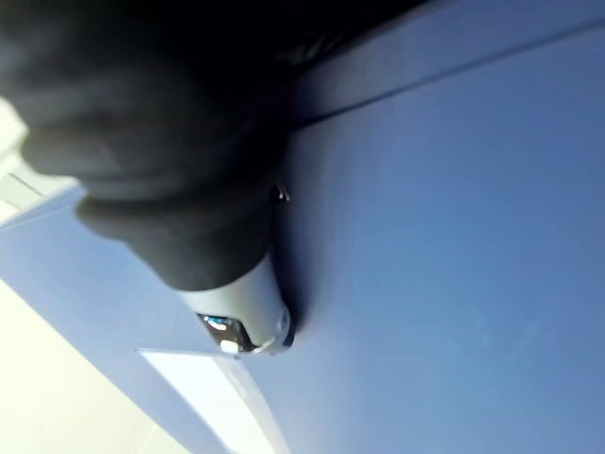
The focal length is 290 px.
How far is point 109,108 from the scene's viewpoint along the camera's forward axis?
0.106 meters

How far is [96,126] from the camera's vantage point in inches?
4.35

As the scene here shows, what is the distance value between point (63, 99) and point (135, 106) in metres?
0.027

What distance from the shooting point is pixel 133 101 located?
10.4 cm

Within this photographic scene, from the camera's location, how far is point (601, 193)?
0.389 ft

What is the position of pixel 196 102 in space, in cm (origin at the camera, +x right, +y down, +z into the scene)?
(-3.7, -5.1, 10.8)

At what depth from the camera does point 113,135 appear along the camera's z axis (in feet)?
0.367

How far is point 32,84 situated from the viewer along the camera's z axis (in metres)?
0.104

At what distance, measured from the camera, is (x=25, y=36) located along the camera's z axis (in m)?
0.097

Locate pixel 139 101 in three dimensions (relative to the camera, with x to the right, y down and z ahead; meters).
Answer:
(-0.056, -0.050, 0.104)

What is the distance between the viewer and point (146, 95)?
103 millimetres

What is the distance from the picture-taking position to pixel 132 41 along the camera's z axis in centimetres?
9.6

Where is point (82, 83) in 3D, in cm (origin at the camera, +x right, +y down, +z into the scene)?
(-7.4, -5.4, 10.1)
